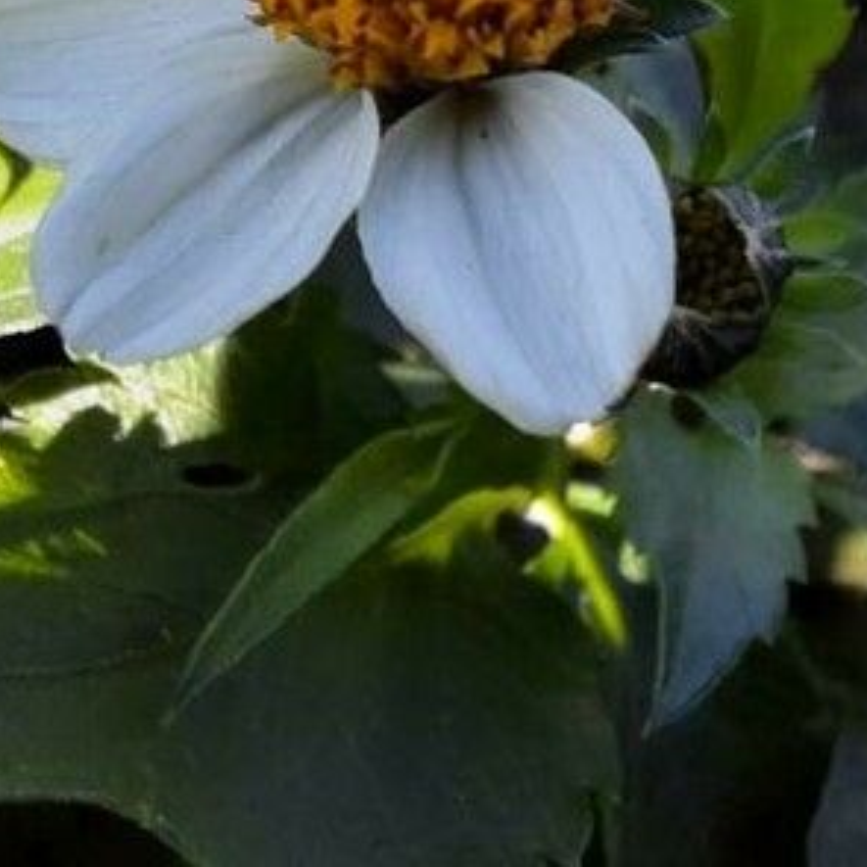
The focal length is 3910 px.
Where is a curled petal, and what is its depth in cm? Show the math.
Location: (524, 245)
Edge pixels: (462, 89), (592, 418)
Span in the image = sqrt((592 - 462)^2 + (418 - 89)^2) = 354 px
True span: about 1.2 cm
Depth = focal length * true span / span in the image = 3910 * 1.2 / 354 = 13.3 cm
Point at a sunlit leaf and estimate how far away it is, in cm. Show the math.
Location: (318, 545)
Edge pixels: (186, 692), (442, 424)
Span in the image = sqrt((442 - 186)^2 + (692 - 424)^2) = 371 px
True span: about 1.4 cm
Depth = focal length * true span / span in the image = 3910 * 1.4 / 371 = 14.8 cm
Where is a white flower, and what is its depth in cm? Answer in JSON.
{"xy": [392, 7], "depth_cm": 13.9}
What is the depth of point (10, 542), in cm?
15.0
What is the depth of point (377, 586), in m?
0.157
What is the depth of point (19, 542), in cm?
15.0
